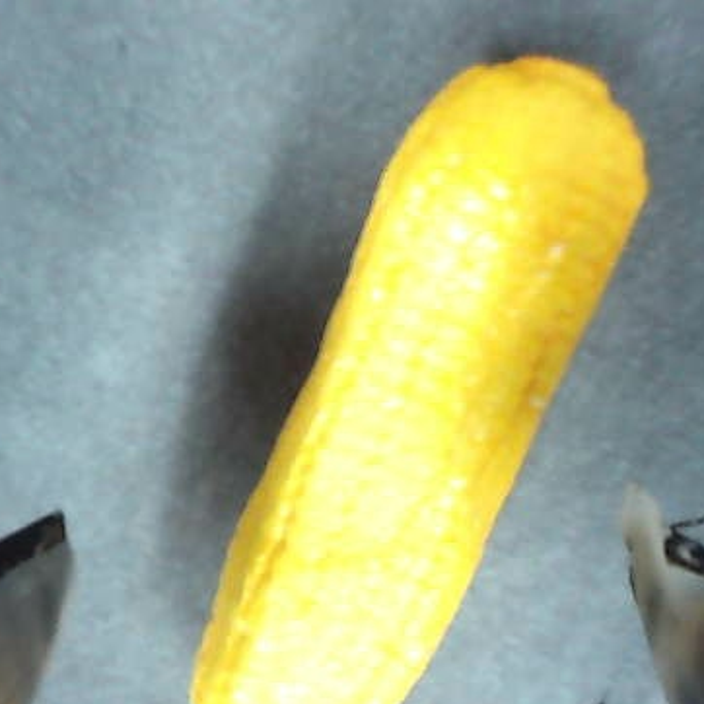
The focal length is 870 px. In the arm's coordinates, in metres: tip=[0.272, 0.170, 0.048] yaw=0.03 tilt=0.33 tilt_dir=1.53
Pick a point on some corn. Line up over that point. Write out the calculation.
Corn: pixel (508, 201)
Spot straight below the gripper: (356, 530)
Error right in the picture ≈ 0.022 m
Error up in the picture ≈ 0.051 m
Picture right, in the arm's axes = (cos(yaw), sin(yaw)) = (cos(0.03), sin(0.03)) = (1.000, 0.030)
Picture up, in the arm's axes = (-sin(yaw), cos(yaw)) = (-0.030, 1.000)
Move = error right · picture right + error up · picture up = 0.022 · (1.000, 0.030) + 0.051 · (-0.030, 1.000) = (0.020, 0.052) m
New position = tip + move = (0.272, 0.170) + (0.020, 0.052) = (0.292, 0.222) m
Distance to move = √(0.020² + 0.052²) = 0.056 m
Lined up before moving (within 0.02 m)? 0.056 ≥ 0.02, so no
